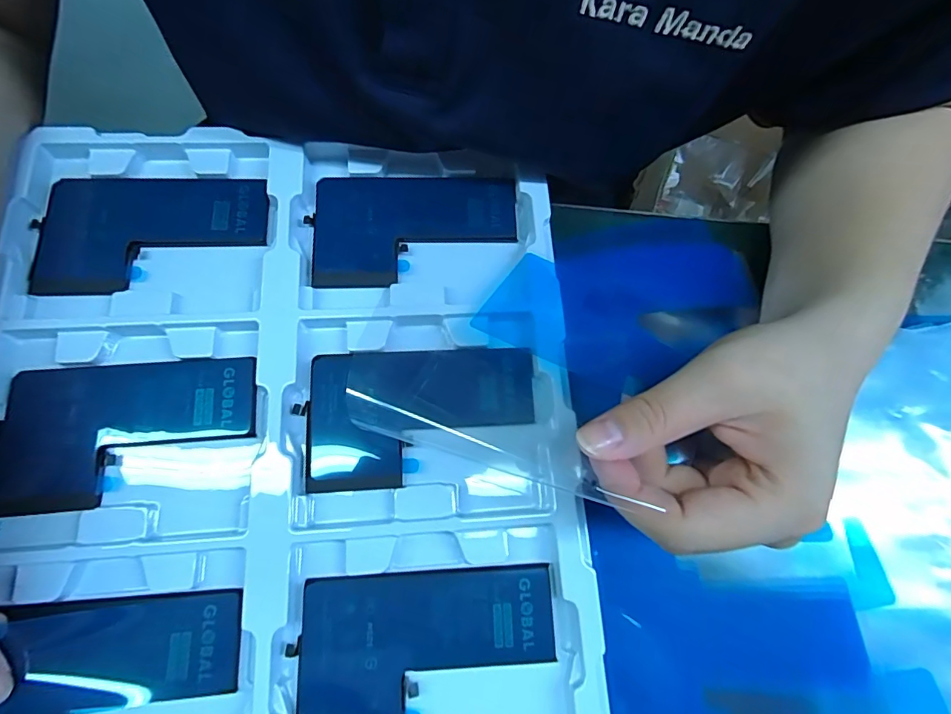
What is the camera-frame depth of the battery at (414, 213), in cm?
25.8
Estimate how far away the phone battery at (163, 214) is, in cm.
24.5
